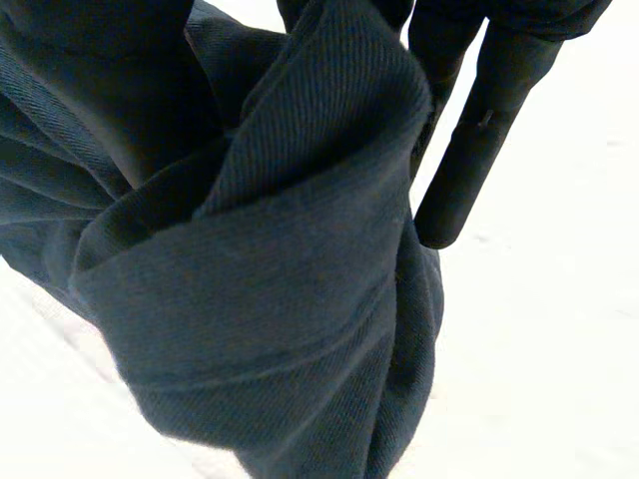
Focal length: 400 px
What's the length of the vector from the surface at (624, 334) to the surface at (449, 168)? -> around 47.9 centimeters
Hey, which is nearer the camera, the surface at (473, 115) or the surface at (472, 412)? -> the surface at (473, 115)
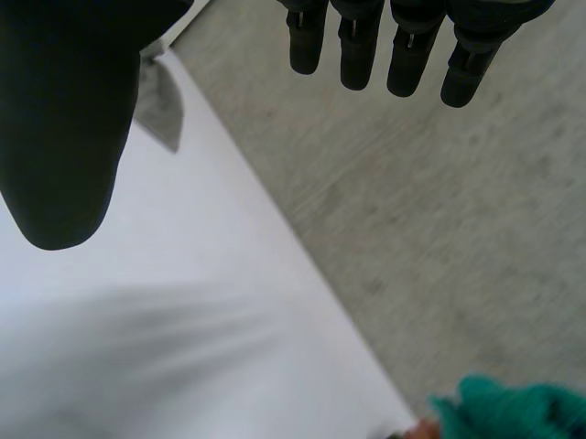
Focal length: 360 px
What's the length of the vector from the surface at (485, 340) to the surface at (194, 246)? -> around 46.5 centimeters
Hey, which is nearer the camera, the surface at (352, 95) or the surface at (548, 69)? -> the surface at (548, 69)
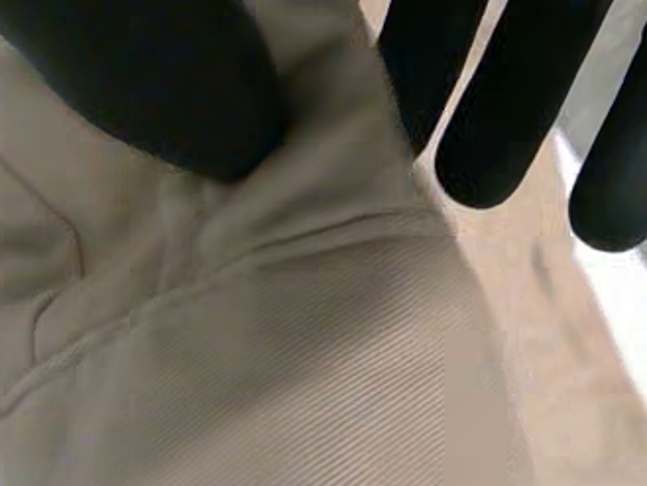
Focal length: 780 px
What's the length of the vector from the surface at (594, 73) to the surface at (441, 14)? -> around 49.3 centimeters
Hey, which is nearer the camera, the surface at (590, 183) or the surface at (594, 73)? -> the surface at (590, 183)
